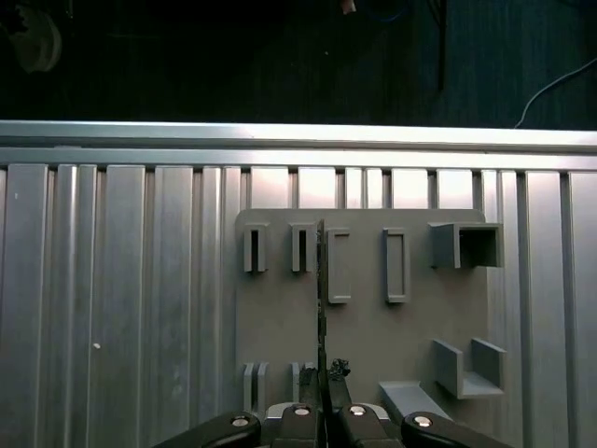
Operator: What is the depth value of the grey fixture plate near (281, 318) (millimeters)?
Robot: 297
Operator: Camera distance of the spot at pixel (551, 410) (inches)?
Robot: 12.2
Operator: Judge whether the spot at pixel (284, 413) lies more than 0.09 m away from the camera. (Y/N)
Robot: Y
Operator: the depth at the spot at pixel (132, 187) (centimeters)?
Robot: 30.2
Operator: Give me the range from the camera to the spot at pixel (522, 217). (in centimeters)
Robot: 31.9
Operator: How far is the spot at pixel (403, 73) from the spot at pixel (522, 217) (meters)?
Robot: 0.979
